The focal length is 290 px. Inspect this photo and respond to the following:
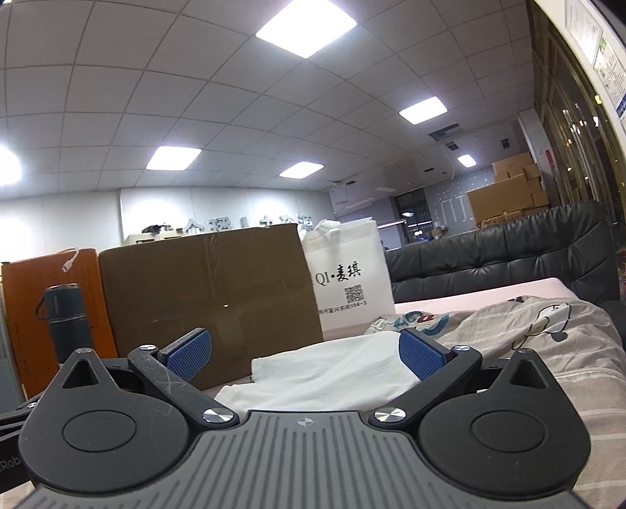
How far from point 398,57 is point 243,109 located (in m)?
1.635

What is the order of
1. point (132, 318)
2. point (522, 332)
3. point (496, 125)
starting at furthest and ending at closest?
1. point (496, 125)
2. point (132, 318)
3. point (522, 332)

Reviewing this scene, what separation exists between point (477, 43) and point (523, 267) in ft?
7.846

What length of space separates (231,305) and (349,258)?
0.314m

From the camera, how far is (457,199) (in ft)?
17.816

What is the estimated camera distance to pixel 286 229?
61.4 cm

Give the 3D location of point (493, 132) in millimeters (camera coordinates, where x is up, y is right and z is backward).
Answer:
(2324, 3471, -4095)

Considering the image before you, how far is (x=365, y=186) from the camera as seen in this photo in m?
5.677

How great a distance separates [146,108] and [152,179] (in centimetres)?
163.4

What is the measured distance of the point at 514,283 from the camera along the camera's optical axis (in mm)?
1179

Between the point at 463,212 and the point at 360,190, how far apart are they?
2.239m

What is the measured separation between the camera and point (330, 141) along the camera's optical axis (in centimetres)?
392.7

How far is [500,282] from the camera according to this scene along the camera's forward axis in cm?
124.8

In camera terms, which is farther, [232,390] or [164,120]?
[164,120]

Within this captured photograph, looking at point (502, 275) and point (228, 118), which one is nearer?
point (502, 275)

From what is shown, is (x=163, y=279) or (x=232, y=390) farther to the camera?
(x=163, y=279)

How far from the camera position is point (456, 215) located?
543.0cm

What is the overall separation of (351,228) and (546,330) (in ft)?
1.659

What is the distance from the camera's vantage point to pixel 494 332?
11.78 inches

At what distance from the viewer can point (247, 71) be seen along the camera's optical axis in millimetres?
2083

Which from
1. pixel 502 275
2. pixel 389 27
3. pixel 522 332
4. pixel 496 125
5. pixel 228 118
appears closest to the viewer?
pixel 522 332

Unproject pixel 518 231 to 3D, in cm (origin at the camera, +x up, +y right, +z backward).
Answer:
(14.5, 110.9, -119.7)

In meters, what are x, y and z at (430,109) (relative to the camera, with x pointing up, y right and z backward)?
(2.000, 1.704, -3.248)
